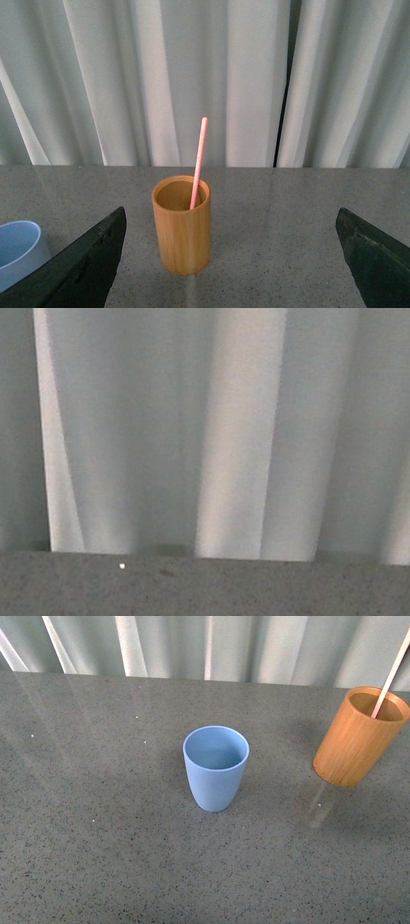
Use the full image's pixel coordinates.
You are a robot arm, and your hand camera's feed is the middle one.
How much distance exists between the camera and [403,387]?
525mm

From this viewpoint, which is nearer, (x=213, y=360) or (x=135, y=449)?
(x=213, y=360)

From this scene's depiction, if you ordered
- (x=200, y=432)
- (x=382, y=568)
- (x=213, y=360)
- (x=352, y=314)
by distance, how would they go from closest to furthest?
(x=352, y=314), (x=213, y=360), (x=200, y=432), (x=382, y=568)

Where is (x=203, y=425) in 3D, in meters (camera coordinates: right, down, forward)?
(-0.001, -0.032, 0.548)

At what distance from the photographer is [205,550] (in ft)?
1.989

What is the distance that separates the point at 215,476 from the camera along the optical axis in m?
0.556

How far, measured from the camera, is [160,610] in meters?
0.528

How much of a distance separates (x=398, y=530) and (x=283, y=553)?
0.386 feet

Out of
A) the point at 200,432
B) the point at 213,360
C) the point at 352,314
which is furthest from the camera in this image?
the point at 200,432

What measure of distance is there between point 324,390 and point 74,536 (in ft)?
0.924

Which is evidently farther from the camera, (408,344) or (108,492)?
(108,492)

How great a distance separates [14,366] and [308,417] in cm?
26.5

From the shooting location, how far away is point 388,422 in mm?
544

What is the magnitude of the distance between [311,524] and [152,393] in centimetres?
20.1

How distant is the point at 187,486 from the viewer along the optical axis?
1.951ft

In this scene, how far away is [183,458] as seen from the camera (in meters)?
0.583

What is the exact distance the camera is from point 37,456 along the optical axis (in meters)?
0.589

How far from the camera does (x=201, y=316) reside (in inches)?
19.88

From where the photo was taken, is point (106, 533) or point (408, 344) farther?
point (106, 533)

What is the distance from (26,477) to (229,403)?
9.06 inches

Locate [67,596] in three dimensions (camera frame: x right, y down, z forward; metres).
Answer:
(-0.129, 0.126, 0.544)

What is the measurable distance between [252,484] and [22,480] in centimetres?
23.5

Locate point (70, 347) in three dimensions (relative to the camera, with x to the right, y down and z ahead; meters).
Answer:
(-0.106, -0.089, 0.474)
